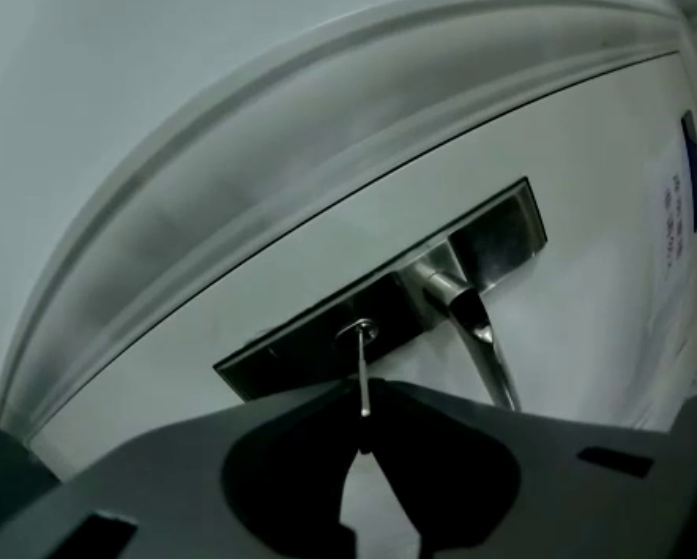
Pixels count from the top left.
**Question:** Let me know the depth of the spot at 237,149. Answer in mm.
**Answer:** 135 mm

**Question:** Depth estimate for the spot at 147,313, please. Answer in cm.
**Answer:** 17.9 cm

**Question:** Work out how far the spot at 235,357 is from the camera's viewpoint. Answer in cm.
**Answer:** 19.1 cm

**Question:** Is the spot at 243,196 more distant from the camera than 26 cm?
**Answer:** No

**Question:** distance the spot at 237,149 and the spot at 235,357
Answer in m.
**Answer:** 0.164 m

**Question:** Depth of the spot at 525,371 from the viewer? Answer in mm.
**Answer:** 237 mm

